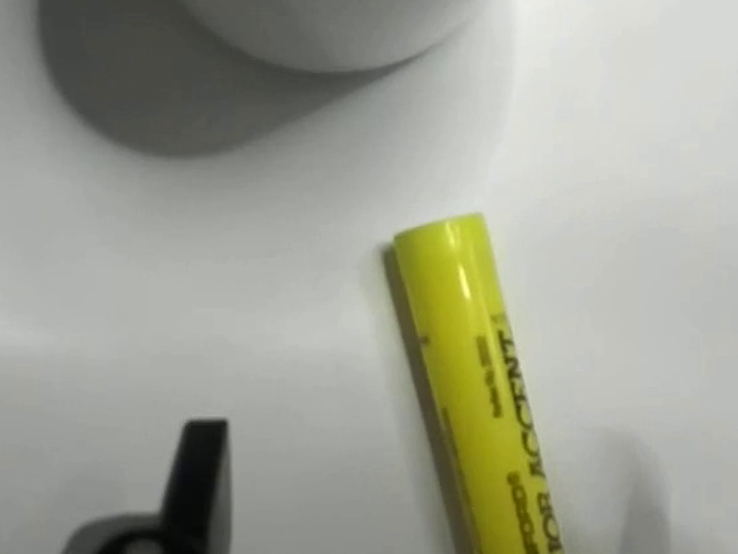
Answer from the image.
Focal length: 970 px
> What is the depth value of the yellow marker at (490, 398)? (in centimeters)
18.4 cm
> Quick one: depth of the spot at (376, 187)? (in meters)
0.202 m
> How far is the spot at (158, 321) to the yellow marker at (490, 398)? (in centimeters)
6.8 cm
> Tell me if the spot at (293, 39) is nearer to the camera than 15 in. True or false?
True
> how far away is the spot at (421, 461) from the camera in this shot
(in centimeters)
19.7 cm
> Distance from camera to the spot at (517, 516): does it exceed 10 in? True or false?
False
